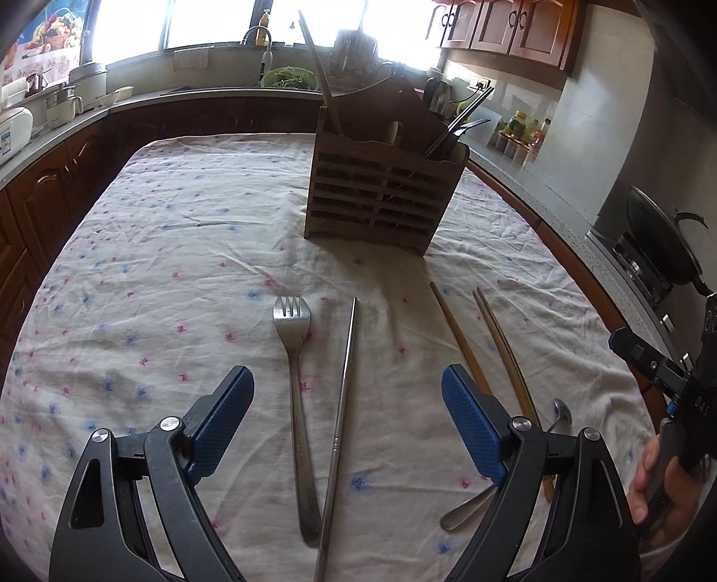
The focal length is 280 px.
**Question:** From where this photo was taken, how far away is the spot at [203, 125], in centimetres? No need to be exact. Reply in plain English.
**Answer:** The spot at [203, 125] has a depth from the camera of 95 centimetres.

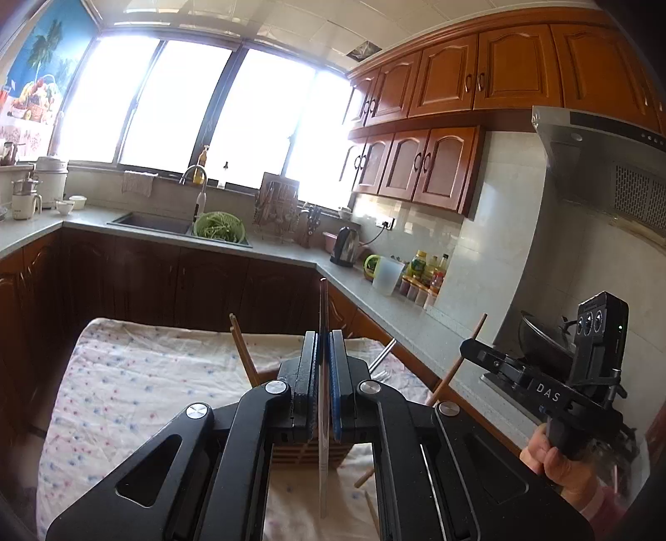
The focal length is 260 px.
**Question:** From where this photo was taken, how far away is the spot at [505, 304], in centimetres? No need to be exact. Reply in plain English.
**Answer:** The spot at [505, 304] has a depth from the camera of 75 centimetres.

